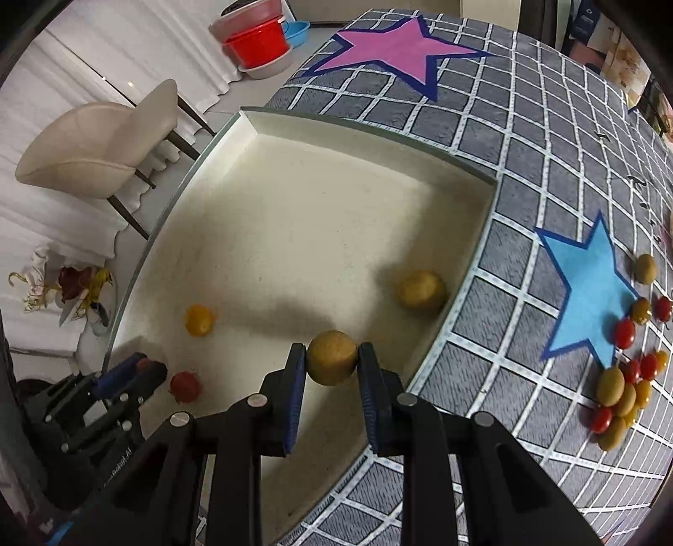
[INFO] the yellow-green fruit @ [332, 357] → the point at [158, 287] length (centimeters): 17.8
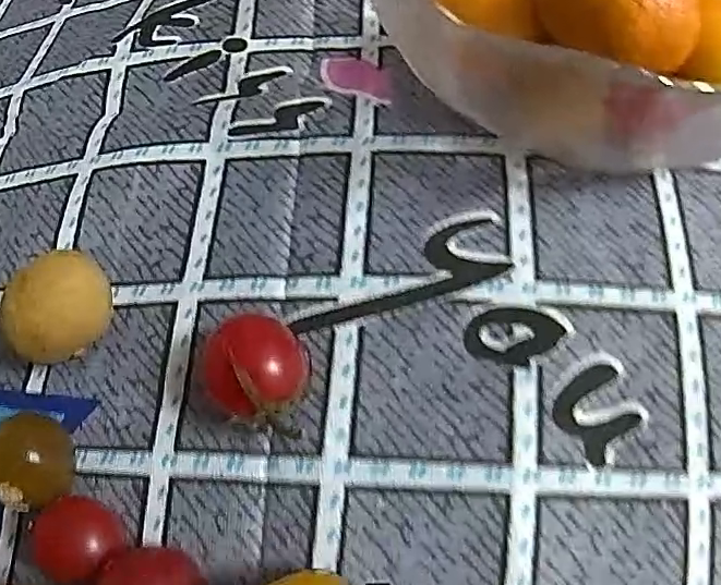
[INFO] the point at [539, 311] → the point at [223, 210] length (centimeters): 8.2
